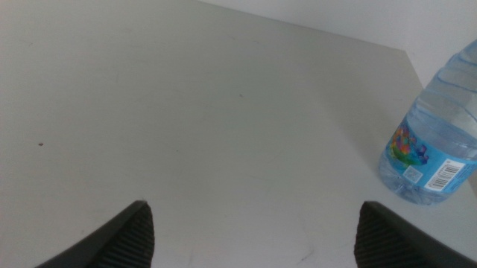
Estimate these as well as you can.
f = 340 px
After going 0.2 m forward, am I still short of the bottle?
No.

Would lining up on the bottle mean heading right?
Yes.

